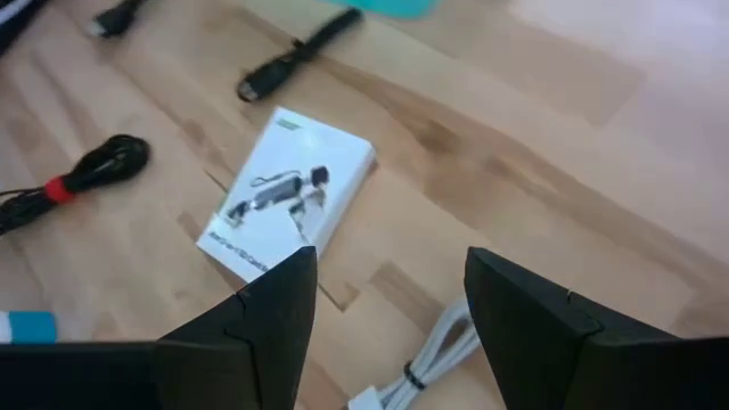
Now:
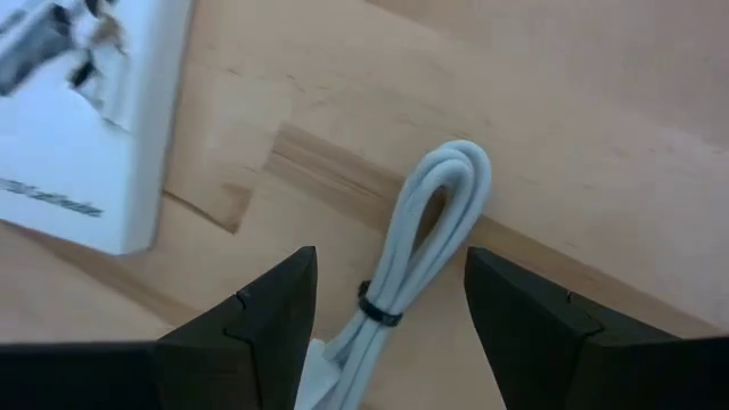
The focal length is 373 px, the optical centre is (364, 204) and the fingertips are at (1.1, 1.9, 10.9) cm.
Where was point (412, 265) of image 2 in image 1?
[438, 358]
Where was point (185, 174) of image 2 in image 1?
[326, 273]
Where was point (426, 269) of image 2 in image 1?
[445, 363]
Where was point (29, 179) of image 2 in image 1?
[251, 252]
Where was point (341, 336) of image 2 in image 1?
[388, 388]
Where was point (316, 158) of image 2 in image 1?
[399, 283]
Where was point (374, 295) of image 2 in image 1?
[413, 368]
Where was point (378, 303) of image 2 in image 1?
[415, 373]
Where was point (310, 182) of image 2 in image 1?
[393, 295]
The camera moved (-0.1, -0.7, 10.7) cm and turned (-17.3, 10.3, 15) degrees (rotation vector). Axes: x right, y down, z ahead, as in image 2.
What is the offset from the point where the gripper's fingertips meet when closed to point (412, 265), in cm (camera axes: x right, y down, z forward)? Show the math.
In image 1: (438, 358)
Lens distortion: small
Without the rotation = (438, 358) rotated by (17.3, -10.3, -15) degrees = (388, 223)
Disparity in y = 223 − 265 = -42 px
Pixels from centre = 223 − 204 = 19 px
Depth = (focal length × move down − pixels from centre × move ahead) ÷ disparity = (373 × (-0.7) − 19 × 10.7) ÷ (-42) = (-261.1 − 203.3) ÷ (-42) = -464.4 ÷ (-42) = 11.1 cm
Right of the camera = (x − centre x) × depth ÷ focal length = (412 − 364) × 11.1 ÷ 373 = 1.4 cm
Down from the camera = (y − centre y) × depth ÷ focal length = (265 − 204) × 11.1 ÷ 373 = 1.8 cm
From the fingertips = (right, down, depth) − fingertips = (1.4, 1.8, 11.1) − (1.1, 1.9, 10.9) = (0.3, -0.1, 0.2) cm
Between the fingers? yes
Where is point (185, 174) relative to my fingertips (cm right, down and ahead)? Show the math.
In image 1: (326, 273)
Lens distortion: small
Without the rotation = (326, 273) rotated by (17.3, -10.3, -15) degrees = (262, 177)
Disparity in x = 262 − 185 = 77 px
Pixels from centre = 262 − 364 = -102 px
Depth = (focal length × move right − pixels from centre × move ahead) ÷ disparity = (373 × (-0.1) − (-102) × 10.7) ÷ 77 = (-37.3 − (-1091.4)) ÷ 77 = 1054.1 ÷ 77 = 13.7 cm
Right of the camera = (x − centre x) × depth ÷ focal length = (185 − 364) × 13.7 ÷ 373 = -6.6 cm
Down from the camera = (y − centre y) × depth ÷ focal length = (174 − 204) × 13.7 ÷ 373 = -1.1 cm
From the fingertips = (right, down, depth) − fingertips = (-6.6, -1.1, 13.7) − (1.1, 1.9, 10.9) = (-7.7, -3.0, 2.8) cm
Between the fingers? no
